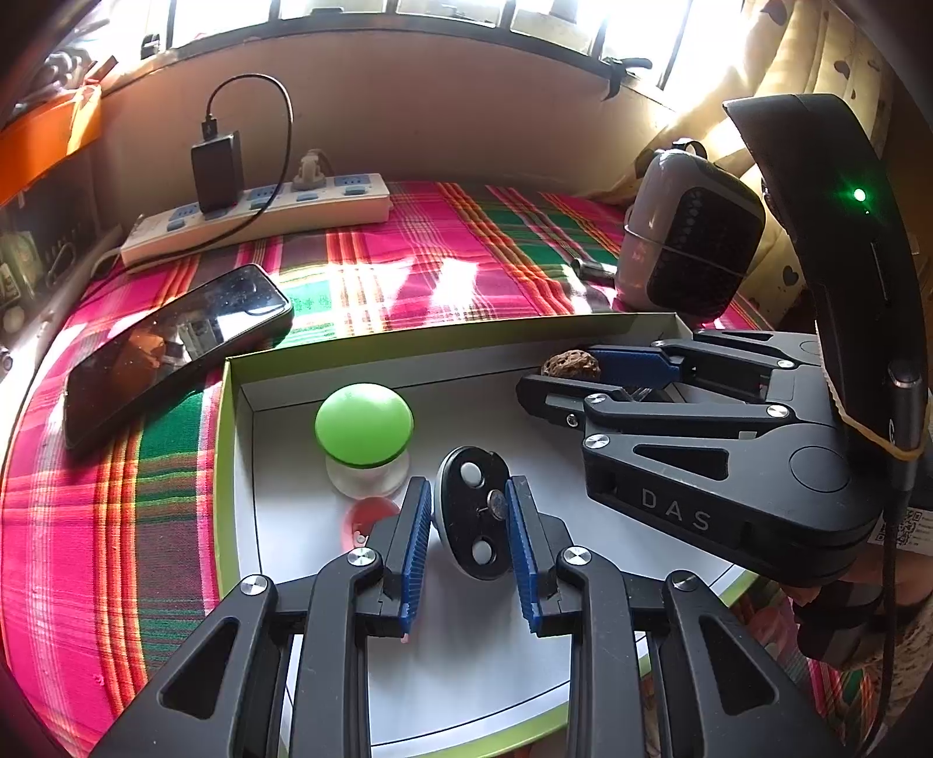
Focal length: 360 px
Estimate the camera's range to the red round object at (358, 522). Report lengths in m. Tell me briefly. Looks like 0.110 m.
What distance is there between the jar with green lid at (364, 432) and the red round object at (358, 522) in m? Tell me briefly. About 0.030 m apart.
